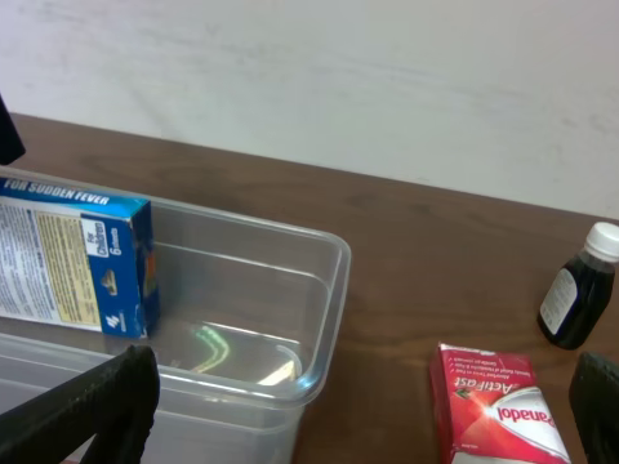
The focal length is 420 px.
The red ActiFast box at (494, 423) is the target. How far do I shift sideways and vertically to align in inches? right 3.0; down 5.3
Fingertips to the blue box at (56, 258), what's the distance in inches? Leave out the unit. 9.6
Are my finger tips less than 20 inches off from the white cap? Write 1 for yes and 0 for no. 1
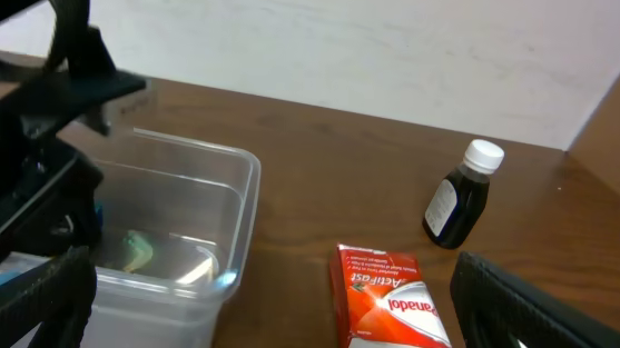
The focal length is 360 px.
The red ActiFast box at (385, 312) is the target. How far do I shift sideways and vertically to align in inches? right 3.0; down 5.3
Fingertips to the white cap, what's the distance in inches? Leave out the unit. 11.9
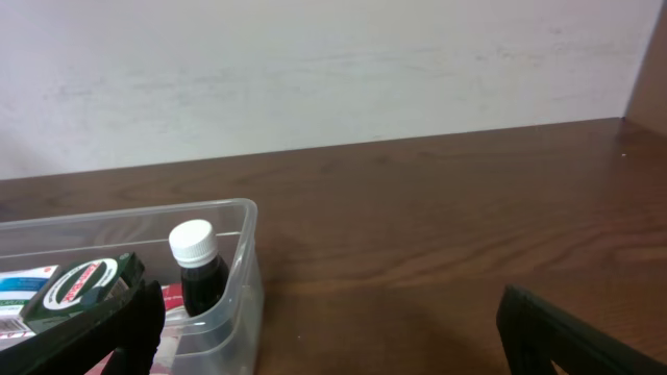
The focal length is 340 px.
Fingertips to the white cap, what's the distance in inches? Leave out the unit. 6.0
